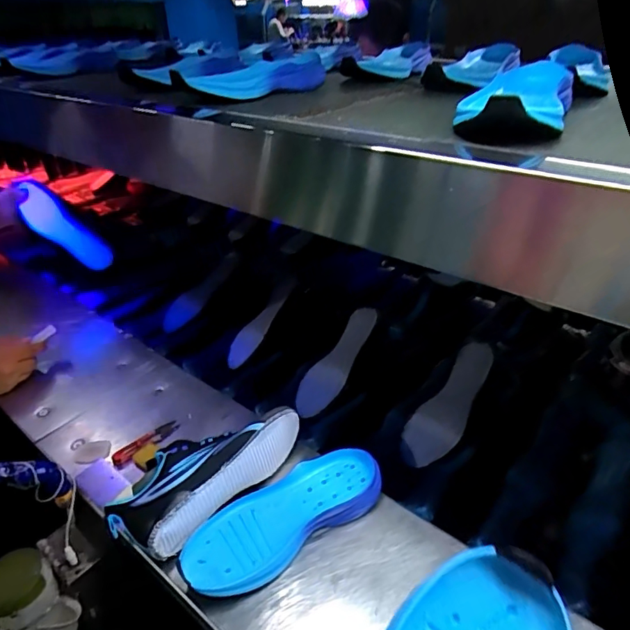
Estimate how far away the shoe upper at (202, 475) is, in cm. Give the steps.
Edge pixels: (128, 539), (288, 407)
Physical span ≈ 26.1 cm
Span in the image = sqrt((288 - 128)^2 + (539 - 407)^2) = 207 px
Focal length ≈ 480 px
Depth = focal length * physical span / span in the image = 480 * 26.1 / 207 = 60.5 cm
